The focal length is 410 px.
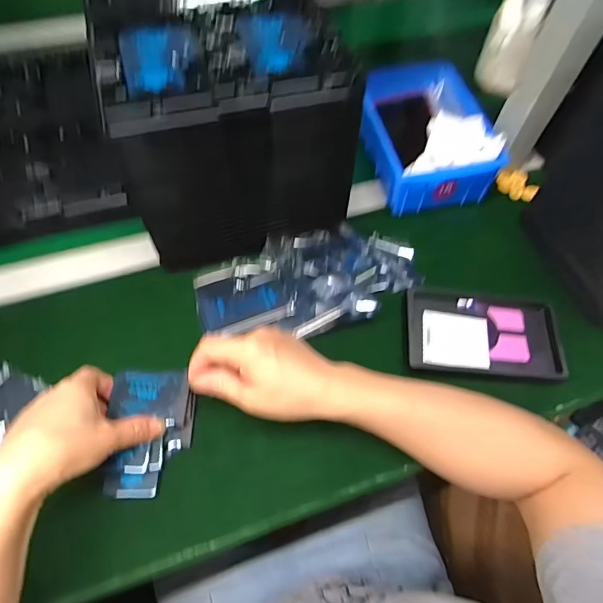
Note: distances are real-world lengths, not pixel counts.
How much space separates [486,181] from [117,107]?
39.9 cm

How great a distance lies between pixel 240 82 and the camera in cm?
33.8

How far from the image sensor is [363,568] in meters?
0.488

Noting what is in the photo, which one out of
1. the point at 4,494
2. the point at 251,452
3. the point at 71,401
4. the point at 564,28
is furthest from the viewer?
the point at 564,28

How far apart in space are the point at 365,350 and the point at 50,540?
13.74 inches

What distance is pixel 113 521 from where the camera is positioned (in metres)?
0.341

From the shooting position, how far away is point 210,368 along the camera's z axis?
33.5 cm

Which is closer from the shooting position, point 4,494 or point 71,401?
point 4,494

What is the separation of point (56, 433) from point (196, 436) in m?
0.116

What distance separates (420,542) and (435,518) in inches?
4.35

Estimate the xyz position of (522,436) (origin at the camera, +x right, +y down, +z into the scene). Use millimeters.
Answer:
(184, 113, 324)

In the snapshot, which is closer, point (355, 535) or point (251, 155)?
point (251, 155)

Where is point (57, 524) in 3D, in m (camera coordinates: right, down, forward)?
(-0.206, 0.191, 0.341)

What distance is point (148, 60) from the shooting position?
0.367 meters

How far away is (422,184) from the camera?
485 mm

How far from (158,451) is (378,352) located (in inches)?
9.89

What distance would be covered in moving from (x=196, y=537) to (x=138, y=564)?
0.048 meters

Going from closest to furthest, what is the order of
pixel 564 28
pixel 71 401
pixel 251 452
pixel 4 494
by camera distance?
1. pixel 4 494
2. pixel 71 401
3. pixel 251 452
4. pixel 564 28

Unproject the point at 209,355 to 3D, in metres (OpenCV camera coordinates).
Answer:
(-0.074, 0.045, 0.333)

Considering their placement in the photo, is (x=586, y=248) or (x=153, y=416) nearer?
(x=153, y=416)

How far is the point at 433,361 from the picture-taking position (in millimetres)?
402

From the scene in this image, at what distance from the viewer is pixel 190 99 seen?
13.11 inches

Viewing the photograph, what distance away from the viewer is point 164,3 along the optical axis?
0.407 meters
